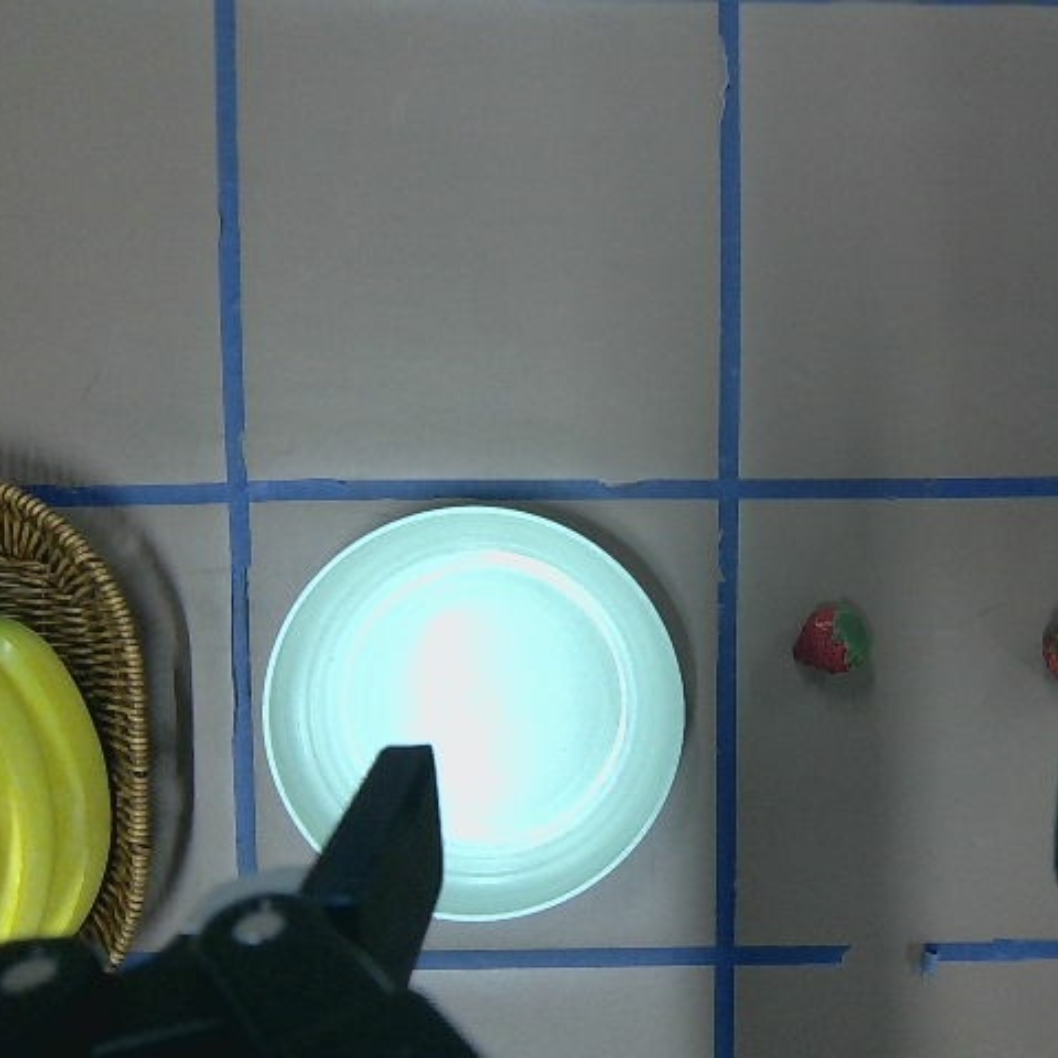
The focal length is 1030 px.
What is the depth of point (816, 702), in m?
0.515
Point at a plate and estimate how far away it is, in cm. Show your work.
Location: (481, 633)
Opposite edges: (294, 604), (657, 809)
Size in the image = √((657 - 294)² + (809 - 604)²) = 417 px
Physical size ≈ 19.8 cm
Depth = focal length · physical size / size in the image = 1030 · 19.8 / 417 = 48.9 cm
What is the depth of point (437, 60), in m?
0.488
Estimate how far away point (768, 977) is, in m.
0.524
